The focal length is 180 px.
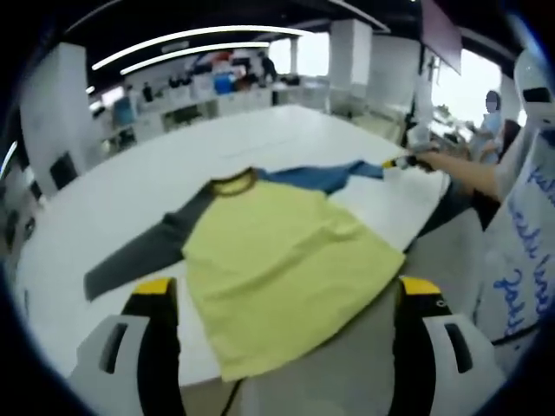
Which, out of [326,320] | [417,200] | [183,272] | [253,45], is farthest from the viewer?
[253,45]

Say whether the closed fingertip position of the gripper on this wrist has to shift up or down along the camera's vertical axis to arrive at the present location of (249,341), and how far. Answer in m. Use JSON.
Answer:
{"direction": "down", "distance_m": 0.143}

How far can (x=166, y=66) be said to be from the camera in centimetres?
358.9

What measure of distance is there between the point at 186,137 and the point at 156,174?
0.352 meters

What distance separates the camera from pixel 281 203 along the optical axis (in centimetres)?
42.2

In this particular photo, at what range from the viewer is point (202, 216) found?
389 millimetres

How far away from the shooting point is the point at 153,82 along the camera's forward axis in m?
3.727

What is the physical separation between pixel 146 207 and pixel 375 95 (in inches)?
200.41

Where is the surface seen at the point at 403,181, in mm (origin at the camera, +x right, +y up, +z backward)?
(390, 70, -511)

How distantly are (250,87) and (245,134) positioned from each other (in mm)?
2025

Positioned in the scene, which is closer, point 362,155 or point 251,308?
point 251,308

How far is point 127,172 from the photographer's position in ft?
1.882

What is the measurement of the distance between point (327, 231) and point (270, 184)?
0.667 feet

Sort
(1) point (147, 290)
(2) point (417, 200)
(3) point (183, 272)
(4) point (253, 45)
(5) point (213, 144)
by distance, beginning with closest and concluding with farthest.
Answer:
(1) point (147, 290) → (3) point (183, 272) → (2) point (417, 200) → (5) point (213, 144) → (4) point (253, 45)

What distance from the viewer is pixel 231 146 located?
689 mm

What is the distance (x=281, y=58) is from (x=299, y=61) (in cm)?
56.9

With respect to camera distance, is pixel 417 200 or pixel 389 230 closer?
pixel 389 230

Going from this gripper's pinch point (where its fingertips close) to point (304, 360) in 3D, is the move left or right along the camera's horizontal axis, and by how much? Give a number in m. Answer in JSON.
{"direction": "right", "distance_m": 0.031}

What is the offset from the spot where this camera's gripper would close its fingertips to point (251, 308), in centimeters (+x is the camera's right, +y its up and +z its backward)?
(-4.6, -10.9, -11.7)

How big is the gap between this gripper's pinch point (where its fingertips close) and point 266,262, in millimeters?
189

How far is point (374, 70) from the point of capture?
3.348m

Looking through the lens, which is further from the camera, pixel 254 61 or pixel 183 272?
pixel 254 61

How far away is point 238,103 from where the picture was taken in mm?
2185

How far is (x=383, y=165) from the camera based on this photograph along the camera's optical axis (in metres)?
0.531

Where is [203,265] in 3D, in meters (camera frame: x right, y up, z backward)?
(-0.143, -0.111, -0.291)

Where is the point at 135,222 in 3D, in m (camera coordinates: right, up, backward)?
(-0.391, -0.051, -0.368)

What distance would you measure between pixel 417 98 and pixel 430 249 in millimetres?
805
